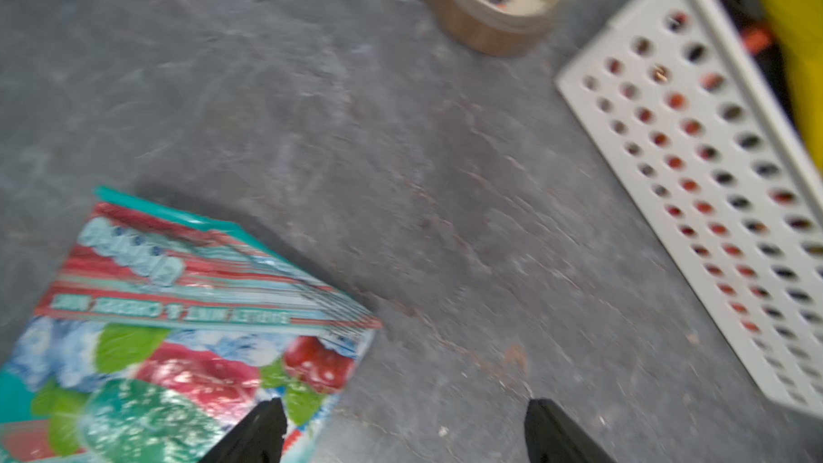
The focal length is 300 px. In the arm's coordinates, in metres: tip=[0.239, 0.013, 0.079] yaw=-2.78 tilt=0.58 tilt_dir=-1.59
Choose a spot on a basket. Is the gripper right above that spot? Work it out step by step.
Basket: pixel (664, 89)
Spot straight below the gripper: (369, 357)
Offset right in the picture ≈ 0.133 m
Offset up in the picture ≈ 0.124 m
Picture right, in the arm's axes = (cos(yaw), sin(yaw)) = (cos(-2.78), sin(-2.78)) = (-0.935, -0.354)
Picture up, in the arm's axes = (-sin(yaw), cos(yaw)) = (0.354, -0.935)
Move = offset right × picture right + offset up × picture up = 0.133 × (-0.935, -0.354) + 0.124 × (0.354, -0.935) = (-0.080, -0.163) m
Target = tip + move = (0.239, 0.013) + (-0.080, -0.163) = (0.159, -0.150) m
Distance to move = √((-0.080)² + (-0.163)²) = 0.182 m
Lined up (within 0.02 m)? 0.182 ≥ 0.02, so no
